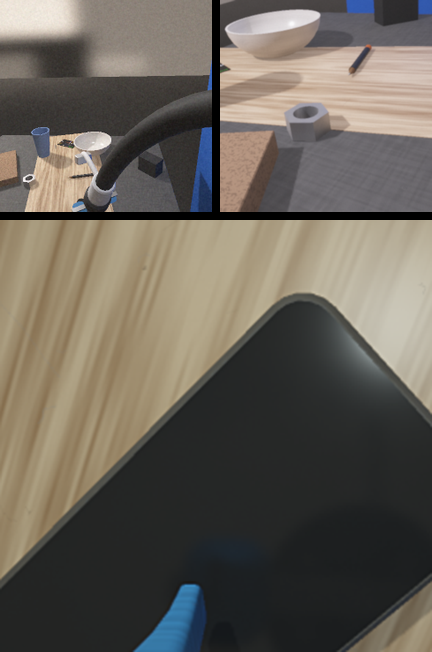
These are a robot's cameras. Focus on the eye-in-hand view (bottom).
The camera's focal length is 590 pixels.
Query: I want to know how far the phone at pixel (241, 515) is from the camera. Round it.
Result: Roughly 0.14 m
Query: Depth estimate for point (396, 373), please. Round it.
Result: Roughly 0.14 m
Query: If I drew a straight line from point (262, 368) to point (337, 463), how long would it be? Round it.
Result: Roughly 0.03 m
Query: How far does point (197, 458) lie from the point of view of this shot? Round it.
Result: Roughly 0.14 m
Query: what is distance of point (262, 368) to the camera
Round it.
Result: Roughly 0.14 m
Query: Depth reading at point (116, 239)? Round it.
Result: Roughly 0.15 m
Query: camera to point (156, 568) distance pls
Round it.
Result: Roughly 0.15 m
